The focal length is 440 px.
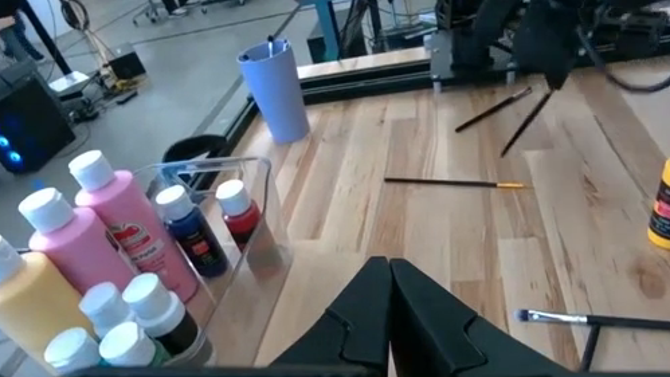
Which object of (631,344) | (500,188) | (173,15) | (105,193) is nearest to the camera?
(631,344)

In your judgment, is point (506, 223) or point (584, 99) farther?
point (584, 99)

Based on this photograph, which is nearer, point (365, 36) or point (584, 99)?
point (584, 99)

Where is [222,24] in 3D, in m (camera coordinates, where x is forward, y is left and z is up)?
(5.157, 1.298, 1.888)

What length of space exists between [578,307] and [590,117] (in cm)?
29.5

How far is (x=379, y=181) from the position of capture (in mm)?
521

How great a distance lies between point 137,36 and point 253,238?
588.5 cm

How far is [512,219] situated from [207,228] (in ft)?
0.983

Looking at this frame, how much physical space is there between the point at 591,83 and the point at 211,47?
439.2cm

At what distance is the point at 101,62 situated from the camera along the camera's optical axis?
4.426 m

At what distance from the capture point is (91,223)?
1.086ft

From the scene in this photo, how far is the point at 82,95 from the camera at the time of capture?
3.997 m

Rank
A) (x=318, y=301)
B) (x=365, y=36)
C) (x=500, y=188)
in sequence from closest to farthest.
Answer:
1. (x=318, y=301)
2. (x=500, y=188)
3. (x=365, y=36)

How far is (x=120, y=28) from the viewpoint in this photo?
18.085ft

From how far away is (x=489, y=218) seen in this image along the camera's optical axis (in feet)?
1.398

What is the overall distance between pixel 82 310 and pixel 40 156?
345.5cm

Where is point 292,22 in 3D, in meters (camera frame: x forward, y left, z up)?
(4.409, 0.421, 1.647)

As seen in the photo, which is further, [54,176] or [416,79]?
[54,176]

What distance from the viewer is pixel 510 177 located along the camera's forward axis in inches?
18.34

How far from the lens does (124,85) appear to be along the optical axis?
4189mm

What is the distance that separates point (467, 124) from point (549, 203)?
0.184m

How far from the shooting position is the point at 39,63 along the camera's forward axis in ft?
14.124

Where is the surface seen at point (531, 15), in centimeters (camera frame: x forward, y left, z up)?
(40.9, -18.5, 16.3)
